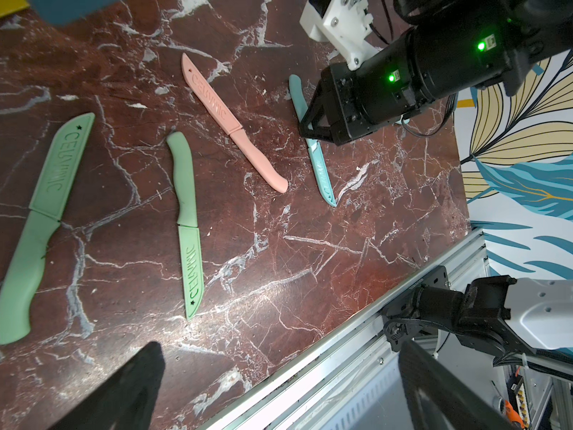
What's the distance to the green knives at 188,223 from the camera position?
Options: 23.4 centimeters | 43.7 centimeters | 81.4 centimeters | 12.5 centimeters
23.4 centimeters
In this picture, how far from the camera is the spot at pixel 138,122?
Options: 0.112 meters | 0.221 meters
0.221 meters
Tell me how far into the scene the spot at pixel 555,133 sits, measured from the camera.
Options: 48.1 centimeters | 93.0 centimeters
48.1 centimeters
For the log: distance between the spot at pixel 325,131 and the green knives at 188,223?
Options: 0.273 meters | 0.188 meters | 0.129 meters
0.188 meters
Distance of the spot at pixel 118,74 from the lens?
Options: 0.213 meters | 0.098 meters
0.213 meters
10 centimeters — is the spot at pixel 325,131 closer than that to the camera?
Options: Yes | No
No
